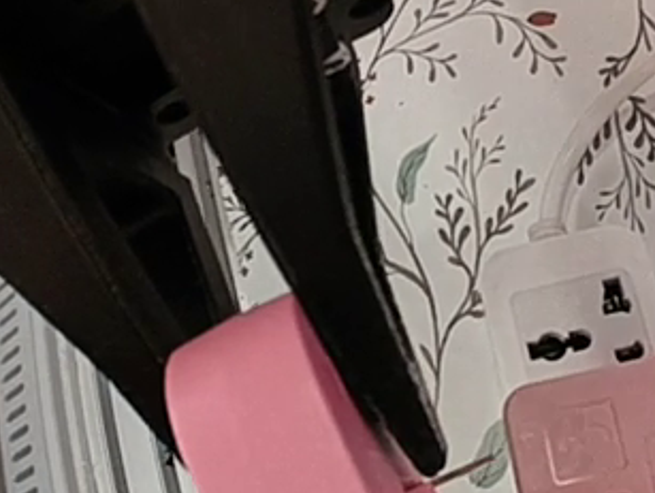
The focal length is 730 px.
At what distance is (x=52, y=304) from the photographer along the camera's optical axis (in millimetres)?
84

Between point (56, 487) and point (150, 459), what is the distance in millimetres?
64

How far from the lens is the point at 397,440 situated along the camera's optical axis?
8.9cm

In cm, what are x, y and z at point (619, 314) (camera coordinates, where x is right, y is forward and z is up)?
(9.1, 21.3, -2.1)

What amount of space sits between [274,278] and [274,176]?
20.9 centimetres

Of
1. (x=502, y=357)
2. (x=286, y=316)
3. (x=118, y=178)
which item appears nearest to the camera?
(x=286, y=316)

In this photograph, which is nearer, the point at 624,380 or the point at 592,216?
the point at 624,380

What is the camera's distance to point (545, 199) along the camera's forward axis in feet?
0.786

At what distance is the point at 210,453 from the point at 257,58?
0.042 metres

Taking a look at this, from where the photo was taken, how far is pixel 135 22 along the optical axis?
107 millimetres

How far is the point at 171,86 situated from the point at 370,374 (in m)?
0.066

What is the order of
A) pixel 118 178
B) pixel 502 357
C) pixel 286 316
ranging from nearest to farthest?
pixel 286 316, pixel 118 178, pixel 502 357

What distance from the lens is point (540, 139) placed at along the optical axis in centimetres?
24.8

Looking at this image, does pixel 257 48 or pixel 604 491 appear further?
pixel 604 491

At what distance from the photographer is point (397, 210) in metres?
0.269

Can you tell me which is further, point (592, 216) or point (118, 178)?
point (592, 216)

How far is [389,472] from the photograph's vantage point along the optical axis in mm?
79

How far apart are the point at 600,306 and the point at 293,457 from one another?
173mm

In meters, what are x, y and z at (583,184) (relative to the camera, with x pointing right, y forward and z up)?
(0.085, 0.234, 0.022)

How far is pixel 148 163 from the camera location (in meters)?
0.122

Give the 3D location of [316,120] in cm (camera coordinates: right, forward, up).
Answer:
(-0.1, 8.0, 1.4)

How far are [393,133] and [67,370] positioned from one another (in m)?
0.189

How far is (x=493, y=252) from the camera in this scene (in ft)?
0.799
